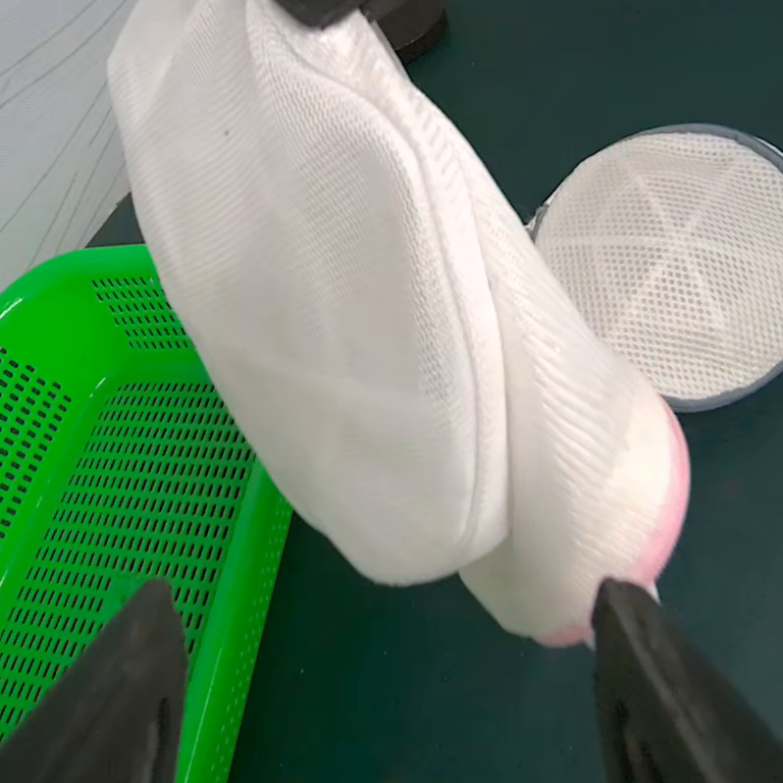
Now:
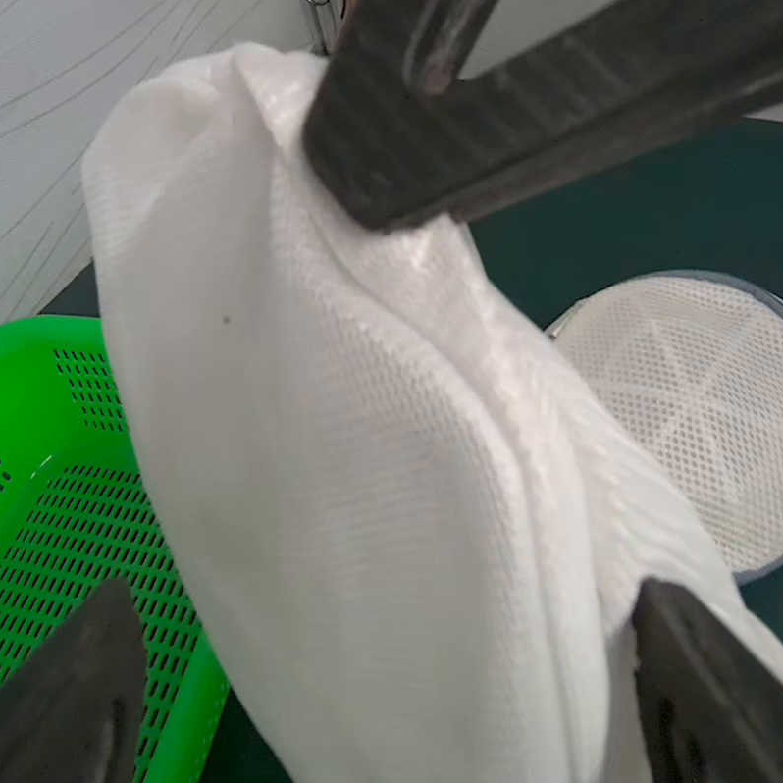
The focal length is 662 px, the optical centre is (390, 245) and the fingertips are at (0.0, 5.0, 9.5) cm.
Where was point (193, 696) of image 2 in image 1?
[246, 536]
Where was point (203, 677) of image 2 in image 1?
[256, 503]
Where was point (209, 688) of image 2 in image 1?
[263, 516]
